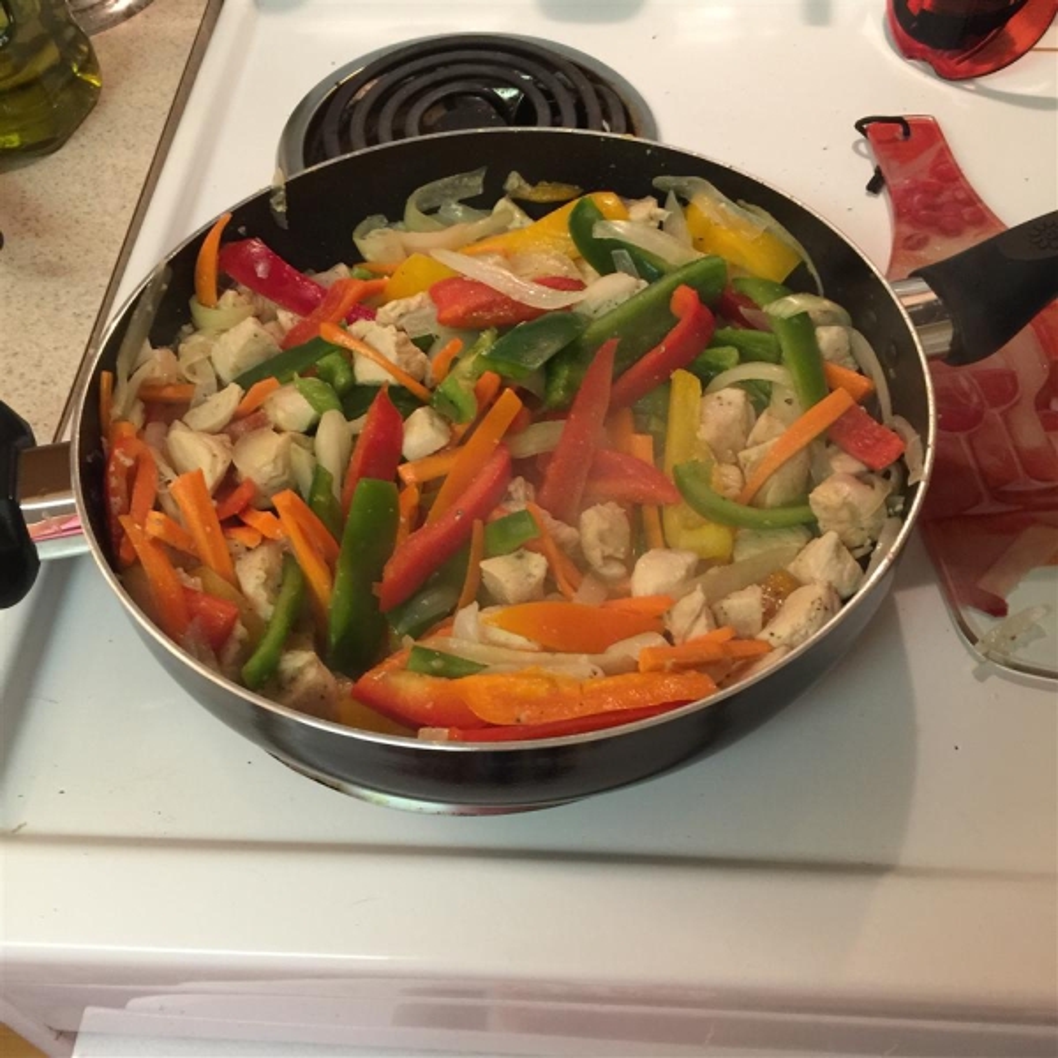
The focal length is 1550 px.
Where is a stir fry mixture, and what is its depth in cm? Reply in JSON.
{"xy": [503, 461], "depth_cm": 57.6}
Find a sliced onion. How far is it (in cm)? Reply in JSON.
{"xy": [508, 283], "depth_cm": 62.0}
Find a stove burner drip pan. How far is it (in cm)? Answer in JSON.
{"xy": [459, 94], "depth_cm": 73.2}
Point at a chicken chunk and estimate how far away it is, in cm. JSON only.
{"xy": [801, 616], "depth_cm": 53.9}
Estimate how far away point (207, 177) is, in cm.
71.7
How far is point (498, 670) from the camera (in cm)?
52.8
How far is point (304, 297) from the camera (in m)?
0.649
